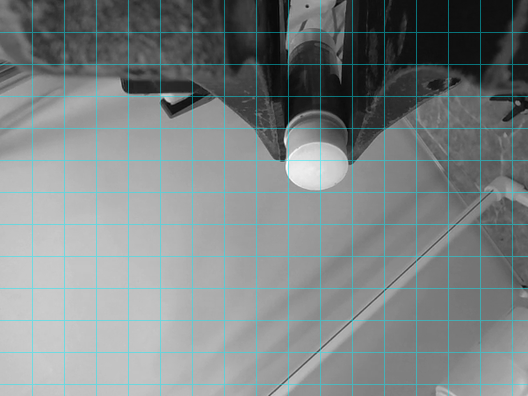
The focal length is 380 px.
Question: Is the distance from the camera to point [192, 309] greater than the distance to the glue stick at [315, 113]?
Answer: yep

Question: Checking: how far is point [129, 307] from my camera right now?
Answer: about 76.3 cm

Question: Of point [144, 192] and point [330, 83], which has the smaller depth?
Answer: point [330, 83]

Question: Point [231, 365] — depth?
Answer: about 75.7 cm

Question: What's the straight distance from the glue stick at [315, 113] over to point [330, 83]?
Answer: about 1.7 cm

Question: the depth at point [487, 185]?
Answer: about 73.3 cm

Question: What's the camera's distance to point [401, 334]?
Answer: about 80.3 cm

